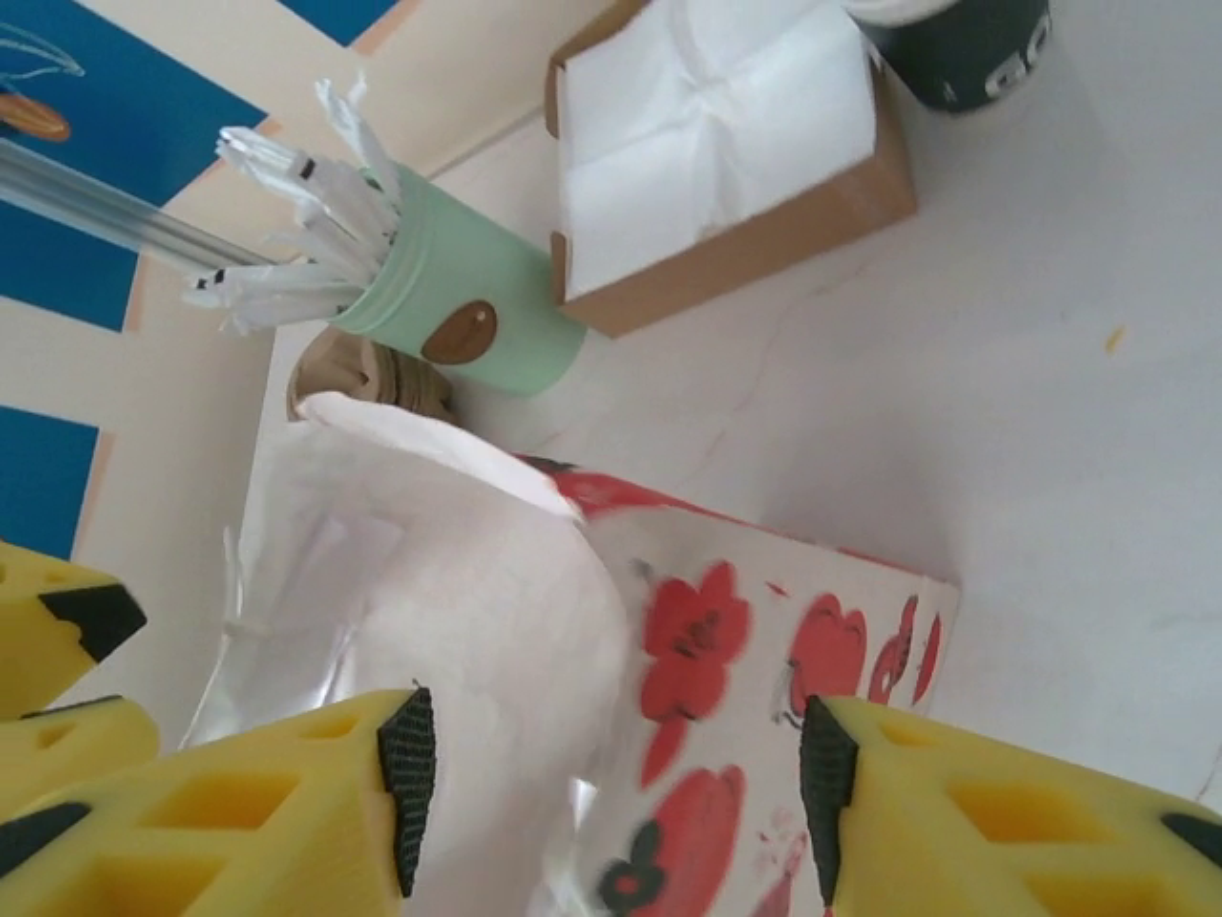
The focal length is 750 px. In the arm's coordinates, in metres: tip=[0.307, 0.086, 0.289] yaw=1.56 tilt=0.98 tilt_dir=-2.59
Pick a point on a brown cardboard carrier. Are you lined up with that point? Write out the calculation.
Brown cardboard carrier: at (871, 195)
Going straight down, the gripper lands at: (1046, 713)
Error right in the image ≈ -0.034 m
Error up in the image ≈ 0.243 m
Image right, in the arm's axes = (cos(yaw), sin(yaw)) = (cos(1.56), sin(1.56)) = (0.011, 1.000)
Image up, in the arm's axes = (-sin(yaw), cos(yaw)) = (-1.000, 0.011)
Move = error right × image right + error up × image up = -0.034 × (0.011, 1.000) + 0.243 × (-1.000, 0.011) = (-0.243, -0.031) m
New position = tip + move = (0.307, 0.086) + (-0.243, -0.031) = (0.064, 0.055) m
Length of the move = √((-0.243)² + (-0.031)²) = 0.245 m
Lined up (within 0.02 m)? 0.245 ≥ 0.02, so no
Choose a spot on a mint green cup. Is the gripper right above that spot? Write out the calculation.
Mint green cup: at (461, 297)
Going straight down, the gripper lands at: (1046, 713)
Error right in the image ≈ -0.258 m
Error up in the image ≈ 0.234 m
Image right, in the arm's axes = (cos(yaw), sin(yaw)) = (cos(1.56), sin(1.56)) = (0.011, 1.000)
Image up, in the arm's axes = (-sin(yaw), cos(yaw)) = (-1.000, 0.011)
Move = error right × image right + error up × image up = -0.258 × (0.011, 1.000) + 0.234 × (-1.000, 0.011) = (-0.237, -0.255) m
New position = tip + move = (0.307, 0.086) + (-0.237, -0.255) = (0.070, -0.169) m
Length of the move = √((-0.237)² + (-0.255)²) = 0.348 m
Lined up (within 0.02 m)? 0.348 ≥ 0.02, so no
